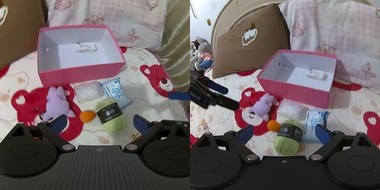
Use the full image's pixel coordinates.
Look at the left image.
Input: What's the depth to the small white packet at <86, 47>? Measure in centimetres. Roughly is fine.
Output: 45cm
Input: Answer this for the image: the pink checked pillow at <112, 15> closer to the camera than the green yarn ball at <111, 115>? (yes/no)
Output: no
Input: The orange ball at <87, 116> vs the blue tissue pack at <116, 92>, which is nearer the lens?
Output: the orange ball
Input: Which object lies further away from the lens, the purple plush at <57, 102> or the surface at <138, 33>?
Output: the surface at <138, 33>
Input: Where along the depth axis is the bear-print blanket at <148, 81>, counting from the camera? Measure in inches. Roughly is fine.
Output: 19in
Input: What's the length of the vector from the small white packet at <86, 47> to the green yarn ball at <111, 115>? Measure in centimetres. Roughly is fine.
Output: 31cm
